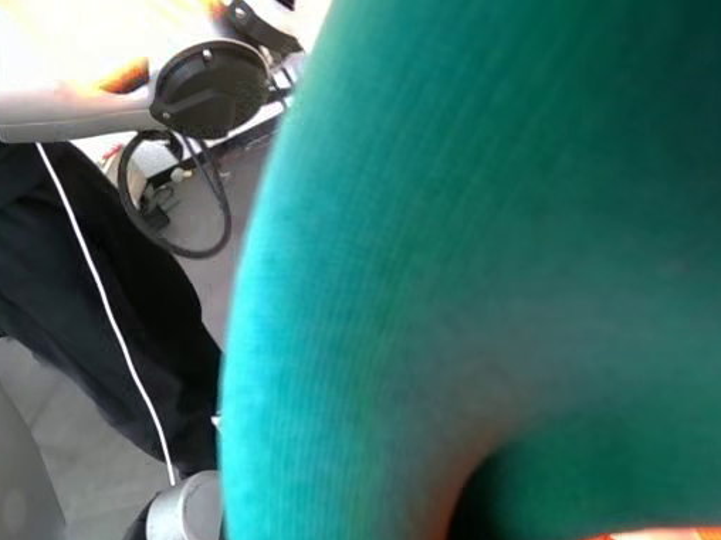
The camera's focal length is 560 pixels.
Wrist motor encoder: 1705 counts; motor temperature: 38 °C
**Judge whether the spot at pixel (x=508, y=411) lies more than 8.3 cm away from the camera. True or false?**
False

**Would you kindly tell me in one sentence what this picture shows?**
It shows a large, out-of-focus green object close to the camera, with robotic equipment, cables and dark clothing visible to the left above a grey floor.

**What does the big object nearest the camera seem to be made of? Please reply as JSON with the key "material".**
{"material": "ribbed fabric or knit, by its look"}

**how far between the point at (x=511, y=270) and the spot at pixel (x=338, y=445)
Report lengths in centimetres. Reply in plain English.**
The distance is about 2.4 cm.

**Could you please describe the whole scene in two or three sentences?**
A blurry, ribbed teal-green surface fills most of the right side of the view, very close to the camera. On the left are part of a pale robot arm with a dark round joint cover, a looped black cable, and what looks like a person's leg in dark trousers with a thin white cord in front of it. The floor is grey, and bright light washes out the top left corner.

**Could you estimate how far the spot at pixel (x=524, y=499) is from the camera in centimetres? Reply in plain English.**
Somewhere near 6.5 cm.

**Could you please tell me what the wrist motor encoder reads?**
The wrist motor encoder reads 1705 counts.

